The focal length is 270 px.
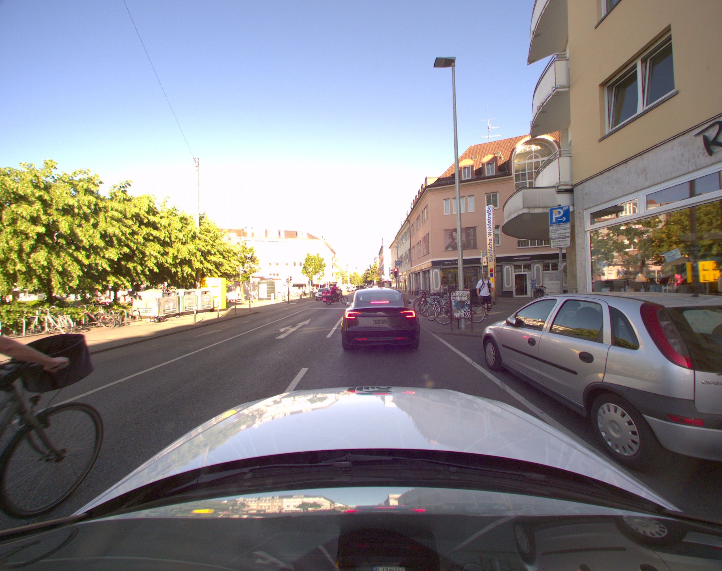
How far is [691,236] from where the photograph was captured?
28.0 ft

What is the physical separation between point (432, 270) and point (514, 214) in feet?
59.8

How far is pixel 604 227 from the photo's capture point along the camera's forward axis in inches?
313

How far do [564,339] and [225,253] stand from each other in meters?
23.2

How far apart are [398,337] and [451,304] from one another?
11.4 feet

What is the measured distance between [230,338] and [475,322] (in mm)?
8446

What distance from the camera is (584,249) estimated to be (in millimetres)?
8242

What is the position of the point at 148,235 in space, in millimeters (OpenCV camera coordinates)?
(-11629, -2539, 14421)

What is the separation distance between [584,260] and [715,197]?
3.24 metres

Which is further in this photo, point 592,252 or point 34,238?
point 34,238

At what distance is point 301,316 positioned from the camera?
14.6 meters

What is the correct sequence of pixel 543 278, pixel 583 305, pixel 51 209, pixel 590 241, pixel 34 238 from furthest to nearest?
pixel 543 278 → pixel 51 209 → pixel 34 238 → pixel 590 241 → pixel 583 305

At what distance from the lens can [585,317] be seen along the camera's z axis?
2820 millimetres

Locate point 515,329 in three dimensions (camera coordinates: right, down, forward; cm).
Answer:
(221, 67, 399)

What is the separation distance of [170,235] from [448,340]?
17.0 meters

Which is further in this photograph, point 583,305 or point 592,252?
point 592,252

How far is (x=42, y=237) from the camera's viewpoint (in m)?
10.4

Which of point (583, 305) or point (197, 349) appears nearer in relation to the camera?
point (583, 305)

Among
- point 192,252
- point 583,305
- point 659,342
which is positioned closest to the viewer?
point 659,342

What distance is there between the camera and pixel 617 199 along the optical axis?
715 cm

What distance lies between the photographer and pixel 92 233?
11604 mm

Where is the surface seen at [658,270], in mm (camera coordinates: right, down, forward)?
(7094, -311, 6558)

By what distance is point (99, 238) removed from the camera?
1178 cm
